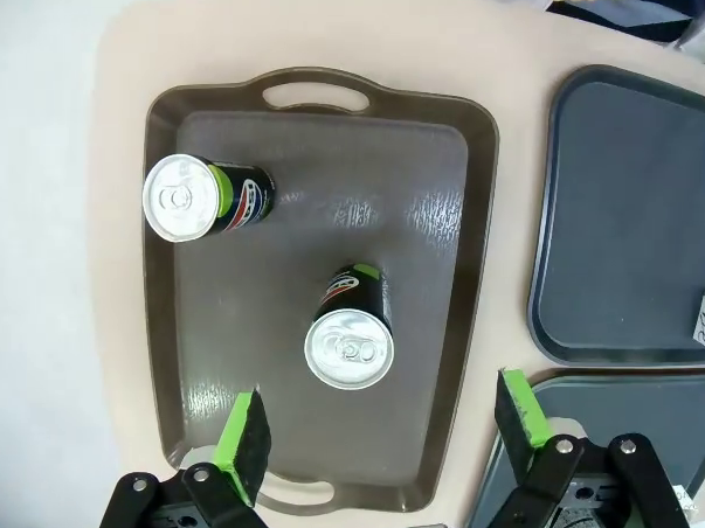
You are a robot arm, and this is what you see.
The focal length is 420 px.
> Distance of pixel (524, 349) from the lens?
35.5 cm
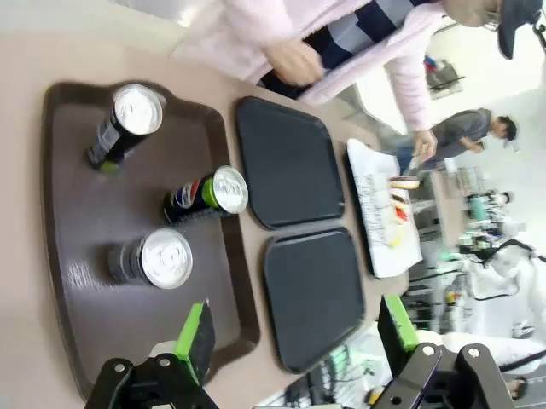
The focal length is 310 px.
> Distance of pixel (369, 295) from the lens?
80.0 cm
